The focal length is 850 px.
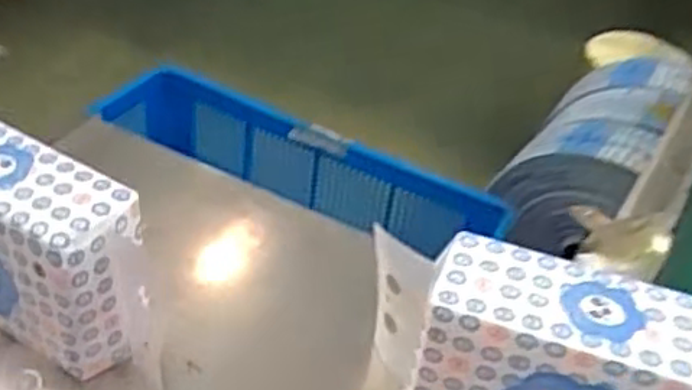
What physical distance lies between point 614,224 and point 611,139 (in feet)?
2.948

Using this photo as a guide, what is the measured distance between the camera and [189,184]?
980mm

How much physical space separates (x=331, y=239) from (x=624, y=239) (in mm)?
301

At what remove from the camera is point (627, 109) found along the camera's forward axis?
6.189 ft

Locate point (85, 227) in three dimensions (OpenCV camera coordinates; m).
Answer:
(-0.198, 0.025, 0.631)

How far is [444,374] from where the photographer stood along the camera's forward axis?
0.651 metres

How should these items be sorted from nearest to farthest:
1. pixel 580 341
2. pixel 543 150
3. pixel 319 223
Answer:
pixel 580 341 < pixel 319 223 < pixel 543 150

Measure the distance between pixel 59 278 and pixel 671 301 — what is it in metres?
0.458

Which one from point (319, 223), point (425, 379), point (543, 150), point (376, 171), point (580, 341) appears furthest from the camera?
point (543, 150)

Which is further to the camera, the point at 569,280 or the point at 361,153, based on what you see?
the point at 361,153

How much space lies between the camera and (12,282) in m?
0.678

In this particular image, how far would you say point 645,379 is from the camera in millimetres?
592

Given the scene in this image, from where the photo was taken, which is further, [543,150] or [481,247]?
[543,150]

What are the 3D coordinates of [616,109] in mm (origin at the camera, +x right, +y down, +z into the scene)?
(582, -184, 1886)

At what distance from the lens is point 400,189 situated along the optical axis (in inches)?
61.59

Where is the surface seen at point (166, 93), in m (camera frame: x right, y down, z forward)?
(-0.362, -0.204, 1.691)

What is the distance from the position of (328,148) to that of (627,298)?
1005 millimetres

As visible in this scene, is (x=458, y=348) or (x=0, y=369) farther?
(x=0, y=369)

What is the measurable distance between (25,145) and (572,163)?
4.060ft

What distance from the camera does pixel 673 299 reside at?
639 mm

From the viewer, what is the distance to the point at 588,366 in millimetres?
603

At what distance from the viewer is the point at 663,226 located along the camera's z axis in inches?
31.95

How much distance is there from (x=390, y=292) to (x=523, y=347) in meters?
0.141
